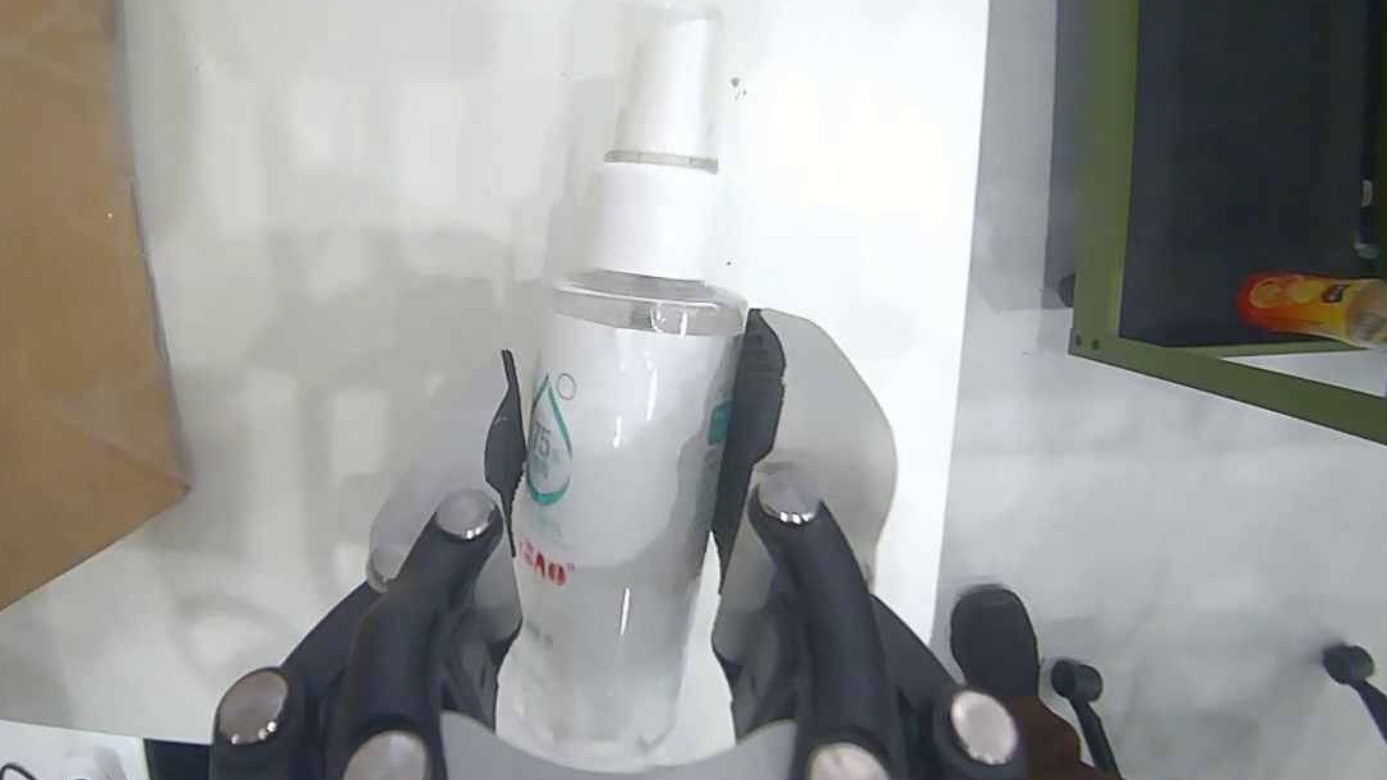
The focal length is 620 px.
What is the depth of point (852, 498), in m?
0.092
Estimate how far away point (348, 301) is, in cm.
16.0
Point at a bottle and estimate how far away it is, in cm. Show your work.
Pixel: (635, 363)
Opposite edges: (535, 365), (729, 399)
Apparent size = √((729 - 535)² + (399 - 365)²) = 197 px
Actual size ≈ 3.5 cm
Distance from the camera = focal length · actual size / apparent size = 620 · 3.5 / 197 = 11.0 cm
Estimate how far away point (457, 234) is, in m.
0.155
